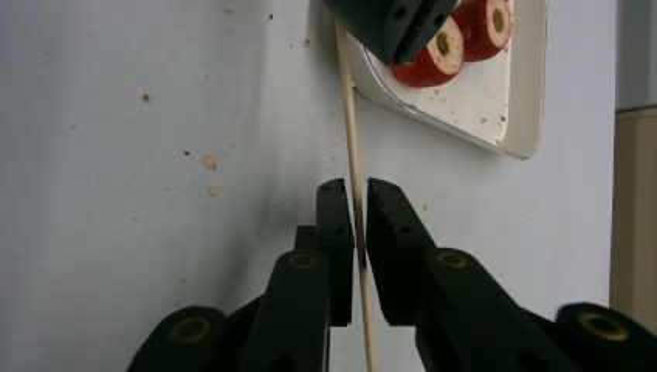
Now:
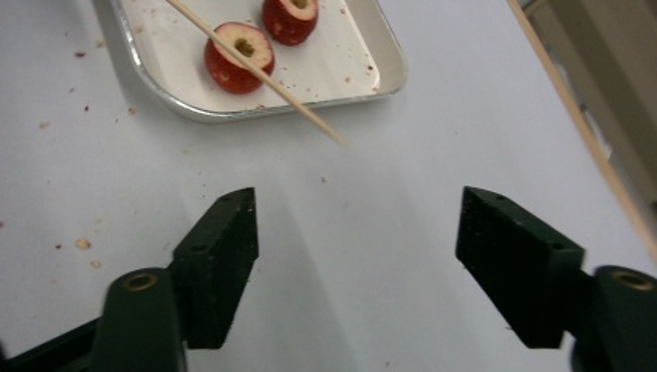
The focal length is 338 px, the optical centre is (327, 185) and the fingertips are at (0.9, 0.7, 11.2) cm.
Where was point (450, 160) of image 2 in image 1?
[516, 241]
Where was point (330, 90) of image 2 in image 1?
[467, 123]
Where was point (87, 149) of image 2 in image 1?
[253, 61]
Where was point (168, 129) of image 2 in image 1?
[328, 81]
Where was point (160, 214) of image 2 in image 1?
[286, 168]
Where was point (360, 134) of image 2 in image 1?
[467, 177]
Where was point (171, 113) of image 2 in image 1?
[335, 66]
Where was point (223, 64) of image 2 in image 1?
[422, 50]
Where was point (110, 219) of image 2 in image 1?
[243, 149]
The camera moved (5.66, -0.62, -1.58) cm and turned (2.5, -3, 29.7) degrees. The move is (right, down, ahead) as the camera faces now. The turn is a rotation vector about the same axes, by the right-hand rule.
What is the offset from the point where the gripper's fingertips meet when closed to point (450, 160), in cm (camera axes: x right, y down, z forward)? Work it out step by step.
In image 1: (516, 241)
Lens distortion: small
Without the rotation = (516, 241) rotated by (-2.5, 3, -29.7) degrees = (547, 148)
Parallax in x = 547 − 450 = 97 px
Pixels from centre = 547 − 327 = 220 px
Depth = (focal length × move right − pixels from centre × move ahead) ÷ parallax = (338 × 5.66 − 220 × (-1.58)) ÷ 97 = (1913.08 − (-347.6)) ÷ 97 = 2260.68 ÷ 97 = 23.3 cm
Right of the camera = (x − centre x) × depth ÷ focal length = (450 − 327) × 23.3 ÷ 338 = 8.5 cm
Down from the camera = (y − centre y) × depth ÷ focal length = (160 − 185) × 23.3 ÷ 338 = -1.7 cm
Offset = (right, down, depth) − fingertips = (8.5, -1.7, 23.3) − (0.9, 0.7, 11.2) = (7.6, -2.4, 12.1) cm
If I closed now, would that point be between the fingertips? no
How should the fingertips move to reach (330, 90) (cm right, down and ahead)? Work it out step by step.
In image 1: (467, 123)
Lens distortion: small
Without the rotation = (467, 123) rotated by (-2.5, 3, -29.7) degrees = (439, 70)
Parallax in x = 439 − 330 = 109 px
Pixels from centre = 439 − 327 = 112 px
Depth = (focal length × move right − pixels from centre × move ahead) ÷ parallax = (338 × 5.66 − 112 × (-1.58)) ÷ 109 = (1913.08 − (-176.96)) ÷ 109 = 2090.04 ÷ 109 = 19.2 cm
Right of the camera = (x − centre x) × depth ÷ focal length = (330 − 327) × 19.2 ÷ 338 = 0.2 cm
Down from the camera = (y − centre y) × depth ÷ focal length = (90 − 185) × 19.2 ÷ 338 = -5.4 cm
Offset = (right, down, depth) − fingertips = (0.2, -5.4, 19.2) − (0.9, 0.7, 11.2) = (-0.7, -6.1, 8.0) cm
If I closed now, would that point be between the fingertips? no
